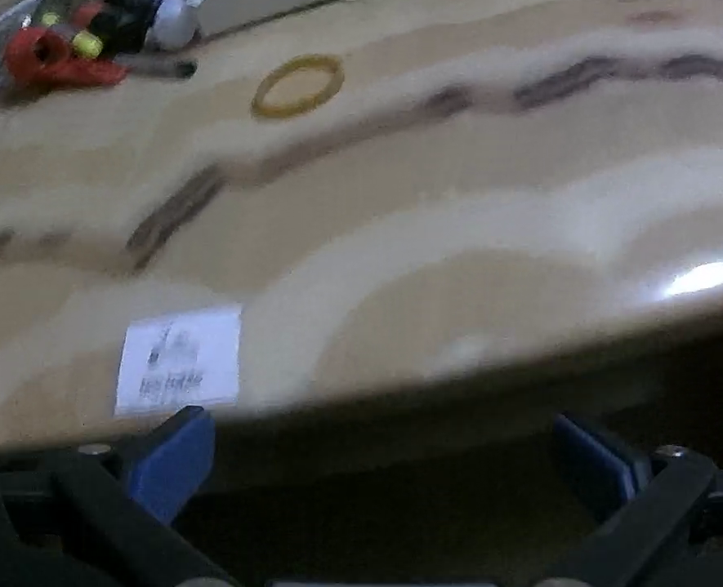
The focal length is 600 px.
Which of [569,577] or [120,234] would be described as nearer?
[569,577]

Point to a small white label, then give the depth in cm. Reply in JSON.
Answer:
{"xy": [180, 359], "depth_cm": 18.1}

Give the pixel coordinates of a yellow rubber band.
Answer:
(298,87)

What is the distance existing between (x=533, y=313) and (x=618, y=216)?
47mm

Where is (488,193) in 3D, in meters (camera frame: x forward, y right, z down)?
(0.197, 0.042, -0.033)

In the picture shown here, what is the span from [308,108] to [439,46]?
2.73 inches

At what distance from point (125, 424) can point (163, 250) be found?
0.07 m

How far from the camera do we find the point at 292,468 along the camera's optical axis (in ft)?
0.60

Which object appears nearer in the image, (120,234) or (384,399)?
(384,399)

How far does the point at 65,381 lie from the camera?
0.609 feet

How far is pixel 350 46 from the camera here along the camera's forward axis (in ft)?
0.91

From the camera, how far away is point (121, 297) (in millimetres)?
204

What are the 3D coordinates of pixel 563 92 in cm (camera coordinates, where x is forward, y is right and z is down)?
(22.5, 8.0, -8.0)

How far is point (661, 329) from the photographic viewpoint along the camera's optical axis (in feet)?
0.52

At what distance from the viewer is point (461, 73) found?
0.24m

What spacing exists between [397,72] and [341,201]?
8.2 cm

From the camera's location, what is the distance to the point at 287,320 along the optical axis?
0.18m

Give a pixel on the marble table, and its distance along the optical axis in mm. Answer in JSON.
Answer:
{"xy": [548, 196], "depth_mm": 192}

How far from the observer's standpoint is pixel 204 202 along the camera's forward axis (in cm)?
22.5

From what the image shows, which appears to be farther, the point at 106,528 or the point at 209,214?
the point at 209,214
